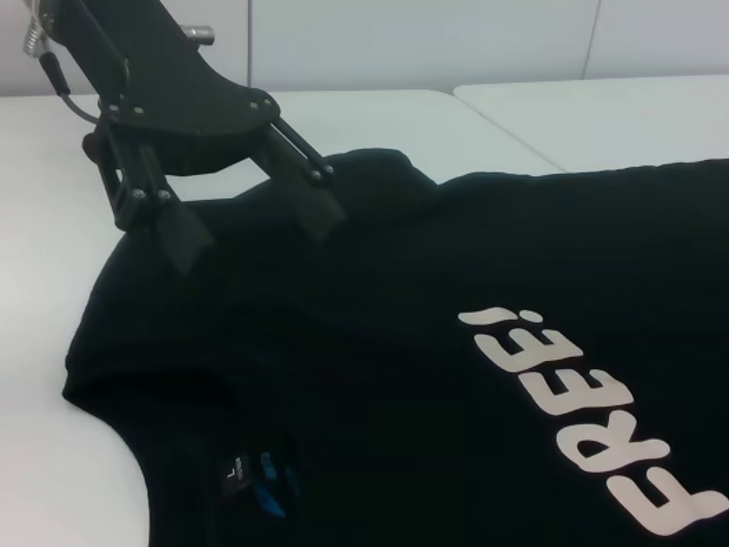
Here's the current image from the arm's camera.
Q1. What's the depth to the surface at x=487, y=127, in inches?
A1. The surface at x=487, y=127 sits about 30.8 in away.

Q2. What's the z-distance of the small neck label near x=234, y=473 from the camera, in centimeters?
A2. It's roughly 34.3 cm from the lens.

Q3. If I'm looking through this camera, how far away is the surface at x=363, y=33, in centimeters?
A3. It's roughly 83.5 cm from the lens.

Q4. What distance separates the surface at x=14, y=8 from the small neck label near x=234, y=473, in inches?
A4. Best guess: 21.3 in.

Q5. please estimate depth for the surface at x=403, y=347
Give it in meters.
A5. Approximately 0.437 m.

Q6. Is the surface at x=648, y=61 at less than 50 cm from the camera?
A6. no

